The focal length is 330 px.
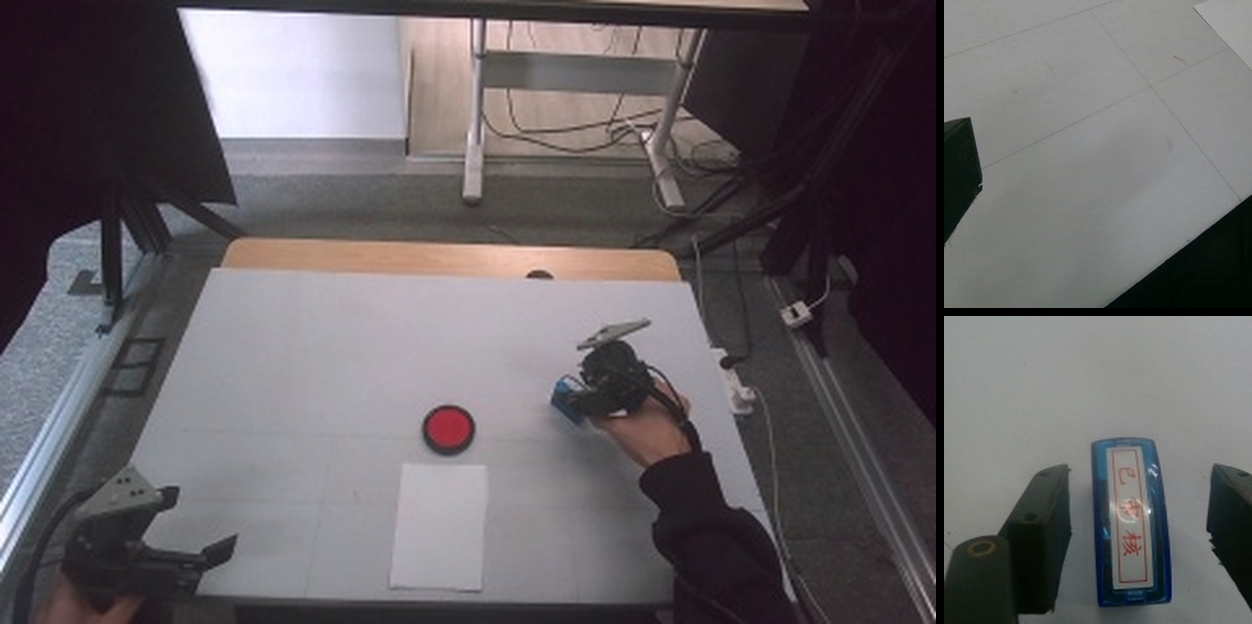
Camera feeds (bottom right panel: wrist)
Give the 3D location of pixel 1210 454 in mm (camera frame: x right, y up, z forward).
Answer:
(53, 7, 153)

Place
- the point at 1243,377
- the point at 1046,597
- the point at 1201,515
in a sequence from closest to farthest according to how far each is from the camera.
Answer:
the point at 1046,597, the point at 1201,515, the point at 1243,377

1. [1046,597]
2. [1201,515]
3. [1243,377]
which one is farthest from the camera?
[1243,377]

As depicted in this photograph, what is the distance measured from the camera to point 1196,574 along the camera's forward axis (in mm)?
135

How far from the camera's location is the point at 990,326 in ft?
0.594

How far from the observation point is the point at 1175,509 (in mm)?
144

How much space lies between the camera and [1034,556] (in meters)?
0.072

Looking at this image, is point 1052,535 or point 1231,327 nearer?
point 1052,535

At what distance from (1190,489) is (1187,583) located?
0.040 metres

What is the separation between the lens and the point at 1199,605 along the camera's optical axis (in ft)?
0.429

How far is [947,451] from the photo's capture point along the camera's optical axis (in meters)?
0.156

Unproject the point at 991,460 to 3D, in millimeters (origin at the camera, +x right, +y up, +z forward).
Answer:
(-49, 4, 154)

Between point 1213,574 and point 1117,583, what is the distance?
0.226 feet

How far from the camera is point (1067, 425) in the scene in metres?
0.159

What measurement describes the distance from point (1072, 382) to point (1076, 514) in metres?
0.068

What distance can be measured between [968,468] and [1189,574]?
0.353 ft

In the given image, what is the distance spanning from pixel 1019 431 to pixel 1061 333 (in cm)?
6.1

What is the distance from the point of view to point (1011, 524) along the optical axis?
72 mm

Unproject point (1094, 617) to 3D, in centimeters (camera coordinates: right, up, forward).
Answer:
(-0.1, -5.8, 13.0)

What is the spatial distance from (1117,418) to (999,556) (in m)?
0.107

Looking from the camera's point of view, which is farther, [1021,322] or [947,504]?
[1021,322]

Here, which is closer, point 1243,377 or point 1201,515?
point 1201,515

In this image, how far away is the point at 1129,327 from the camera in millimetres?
178
